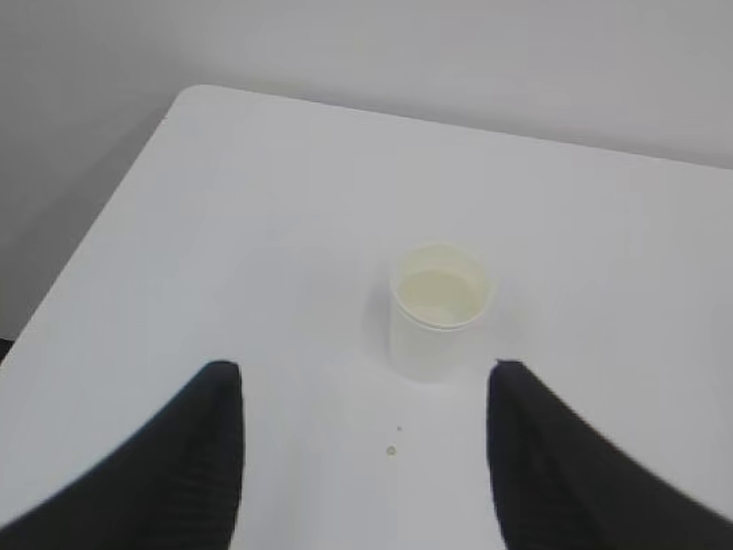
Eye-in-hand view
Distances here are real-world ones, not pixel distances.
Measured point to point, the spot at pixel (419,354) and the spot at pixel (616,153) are 36.5 centimetres apart.
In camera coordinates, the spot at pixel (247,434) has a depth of 47.2 centimetres.
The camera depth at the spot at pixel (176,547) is 8.6 centimetres.
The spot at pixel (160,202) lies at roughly 60.7 centimetres from the camera.
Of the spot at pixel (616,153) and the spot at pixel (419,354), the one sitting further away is the spot at pixel (616,153).
